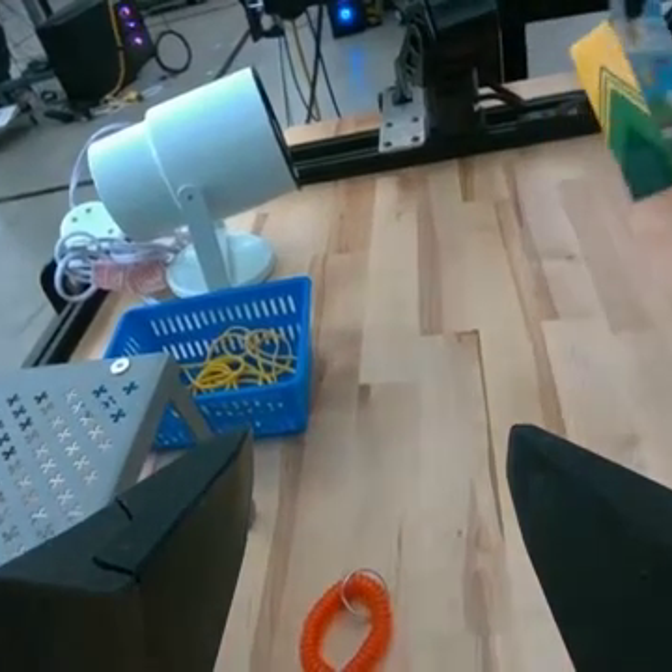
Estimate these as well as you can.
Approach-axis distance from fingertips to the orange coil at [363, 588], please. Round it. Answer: Something like 15 cm.
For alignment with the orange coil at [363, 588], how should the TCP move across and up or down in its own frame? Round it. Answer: The gripper should go 1 cm right and 17 cm down.
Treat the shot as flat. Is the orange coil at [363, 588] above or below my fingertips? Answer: The orange coil at [363, 588] appears below the fingertips in the shot.
